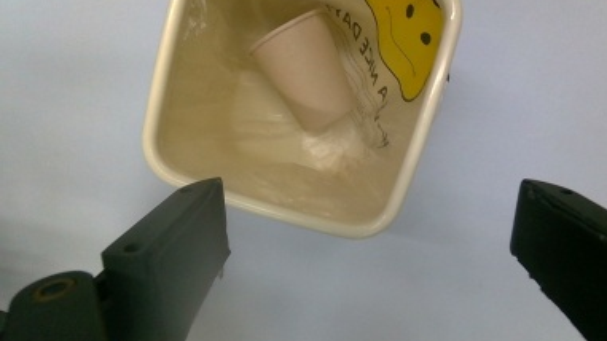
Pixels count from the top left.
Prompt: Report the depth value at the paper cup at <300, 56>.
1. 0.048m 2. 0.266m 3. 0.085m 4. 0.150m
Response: 2

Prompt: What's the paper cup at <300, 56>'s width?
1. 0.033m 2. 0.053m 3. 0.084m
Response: 2

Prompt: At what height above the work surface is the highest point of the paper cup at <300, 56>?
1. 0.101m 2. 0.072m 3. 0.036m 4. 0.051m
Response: 2

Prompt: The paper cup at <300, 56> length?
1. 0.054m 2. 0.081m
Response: 2

